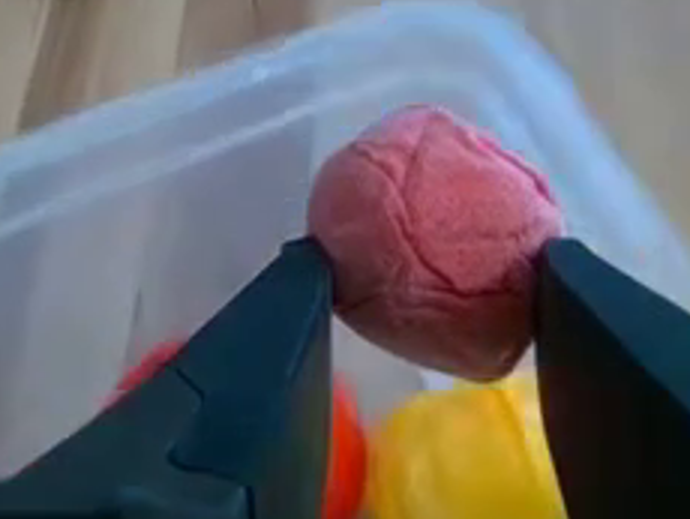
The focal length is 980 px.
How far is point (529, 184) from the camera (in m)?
0.109
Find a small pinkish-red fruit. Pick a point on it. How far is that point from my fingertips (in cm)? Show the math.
Where the fingertips would meet: at (443, 285), depth ≈ 10.9 cm
Small pinkish-red fruit: at (430, 241), depth ≈ 10.3 cm
Ahead = object depth − fingertip depth = 10.3 − 10.9 = -0.6 cm
Right of the fingertips ≈ -0.2 cm
Down from the fingertips ≈ -0.6 cm
Distance = √(ahead² + right² + down²) = √((-0.6)² + (-0.2)² + (-0.6)²) = 0.9 cm
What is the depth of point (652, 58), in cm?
29.2
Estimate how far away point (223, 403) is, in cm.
6.8
